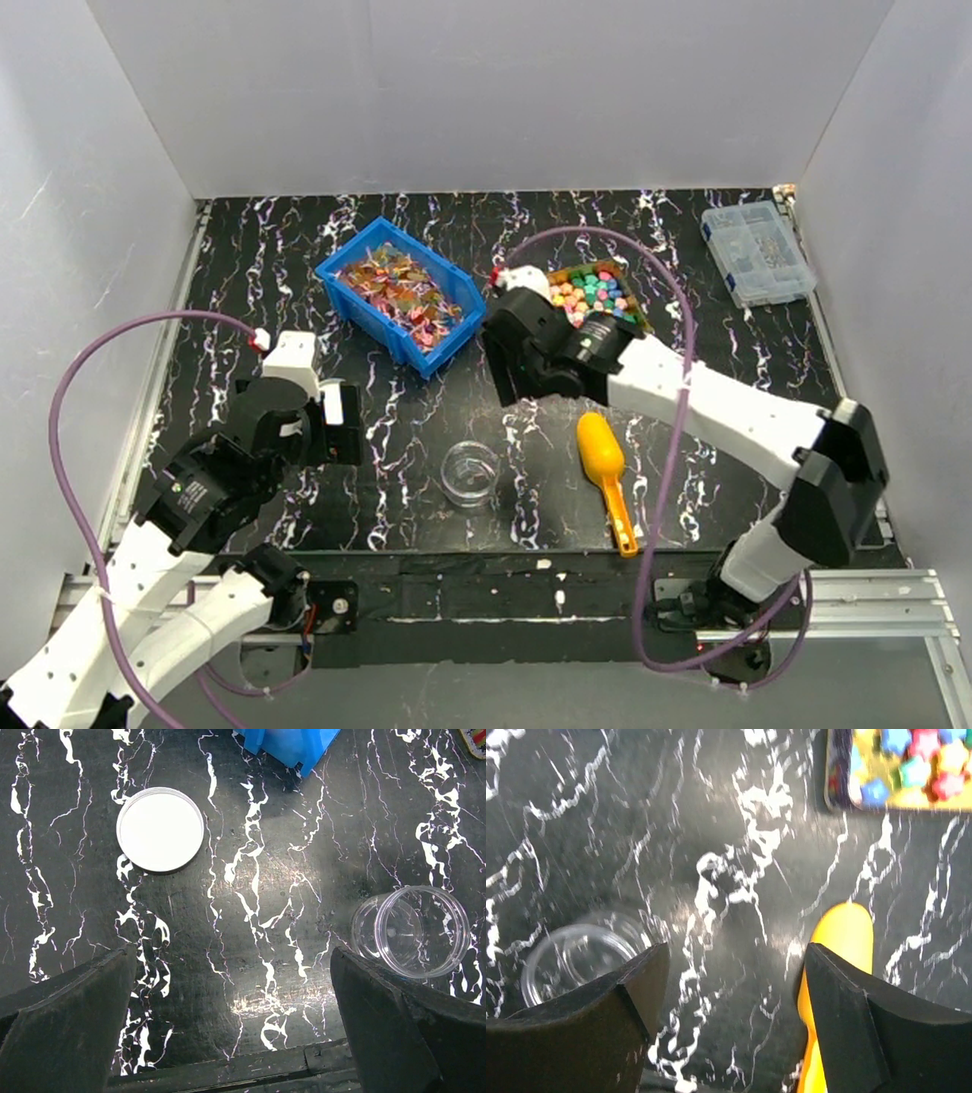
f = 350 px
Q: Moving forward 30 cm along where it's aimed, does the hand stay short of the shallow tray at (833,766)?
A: No.
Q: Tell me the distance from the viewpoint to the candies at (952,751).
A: ~26.0 cm.
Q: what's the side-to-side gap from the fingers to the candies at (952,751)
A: 16.6 cm to the right.
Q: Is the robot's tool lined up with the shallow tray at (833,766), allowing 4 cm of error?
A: No.
